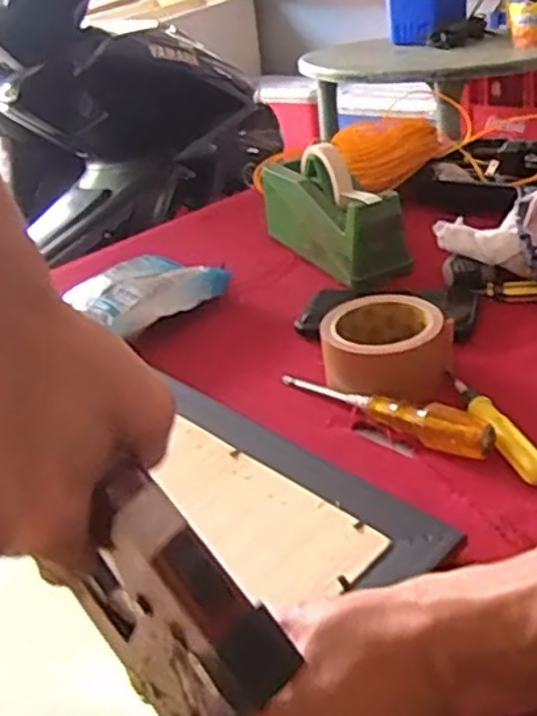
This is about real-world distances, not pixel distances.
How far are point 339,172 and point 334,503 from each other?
42.5 centimetres

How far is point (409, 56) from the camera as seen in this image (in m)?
2.229

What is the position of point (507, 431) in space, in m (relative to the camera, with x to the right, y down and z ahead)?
(0.162, 0.046, 0.505)

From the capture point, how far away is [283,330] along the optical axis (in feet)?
2.359

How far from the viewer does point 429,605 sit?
0.302m

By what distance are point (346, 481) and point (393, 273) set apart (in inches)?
13.13

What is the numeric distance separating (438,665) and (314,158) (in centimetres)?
61.1

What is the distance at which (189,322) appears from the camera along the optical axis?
28.44 inches

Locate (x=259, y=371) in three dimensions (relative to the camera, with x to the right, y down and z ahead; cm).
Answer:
(-0.5, 0.6, 65.2)

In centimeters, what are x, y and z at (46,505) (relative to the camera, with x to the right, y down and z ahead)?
(-7.0, 4.5, 26.2)

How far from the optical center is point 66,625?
0.425 metres

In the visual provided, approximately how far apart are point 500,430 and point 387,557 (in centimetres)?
13.3

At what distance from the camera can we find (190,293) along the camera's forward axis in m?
0.727

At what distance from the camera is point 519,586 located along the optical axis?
275mm

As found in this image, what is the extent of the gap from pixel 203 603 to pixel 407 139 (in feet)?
2.554

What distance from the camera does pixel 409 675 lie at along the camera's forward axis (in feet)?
1.001

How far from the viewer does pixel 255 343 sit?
2.298 ft

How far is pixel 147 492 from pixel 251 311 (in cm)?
48.6
